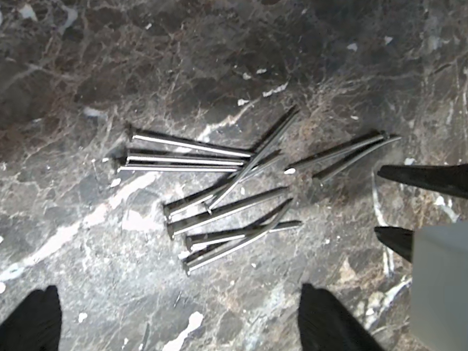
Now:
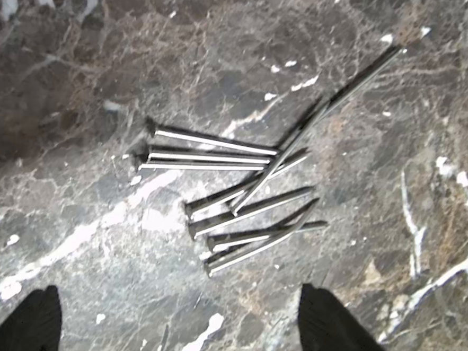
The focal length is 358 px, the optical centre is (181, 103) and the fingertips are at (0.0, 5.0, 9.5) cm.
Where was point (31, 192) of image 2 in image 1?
[15, 195]
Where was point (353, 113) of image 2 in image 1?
[323, 117]
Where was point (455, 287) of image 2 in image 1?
[428, 284]
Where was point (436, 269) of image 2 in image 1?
[409, 266]
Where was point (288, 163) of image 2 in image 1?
[261, 165]
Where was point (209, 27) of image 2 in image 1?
[183, 37]
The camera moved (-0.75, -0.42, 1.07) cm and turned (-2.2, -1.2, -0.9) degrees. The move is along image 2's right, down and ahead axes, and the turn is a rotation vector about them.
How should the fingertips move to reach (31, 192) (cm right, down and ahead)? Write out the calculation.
Match in image 1: (15, 195)
Lens distortion: small
Without the rotation = (15, 195) rotated by (2.2, 1.2, 0.9) degrees = (24, 177)
Parallax in y = 177 − 192 = -15 px
Pixels from centre = 177 − 103 = 74 px
Depth = (focal length × move down − pixels from centre × move ahead) / parallax = (358 × (-0.42) − 74 × 1.07) / (-15) = (-150.36 − 79.18) / (-15) = -229.54 / (-15) = 15.3 cm
Right of the camera ≈ -6.4 cm
Down from the camera ≈ 3.6 cm
Offset = (right, down, depth) − fingertips = (-6.4, 3.6, 15.3) − (0.0, 5.0, 9.5) = (-6.4, -1.4, 5.8) cm
Would closing now pinch that exact spot? no
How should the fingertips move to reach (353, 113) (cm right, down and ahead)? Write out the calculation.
Match in image 1: (323, 117)
Lens distortion: small
Without the rotation = (323, 117) rotated by (2.2, 1.2, 0.9) degrees = (331, 106)
Parallax in x = 331 − 353 = -22 px
Pixels from centre = 331 − 181 = 150 px
Depth = (focal length × move right − pixels from centre × move ahead) / parallax = (358 × (-0.75) − 150 × 1.07) / (-22) = (-268.5 − 160.5) / (-22) = -429 / (-22) = 19.5 cm
Right of the camera = (x − centre x) × depth / focal length = (353 − 181) × 19.5 / 358 = 9.4 cm
Down from the camera = (y − centre y) × depth / focal length = (113 − 103) × 19.5 / 358 = 0.5 cm
Offset = (right, down, depth) − fingertips = (9.4, 0.5, 19.5) − (0.0, 5.0, 9.5) = (9.4, -4.5, 10.0) cm
Would closing now pinch that exact spot? no
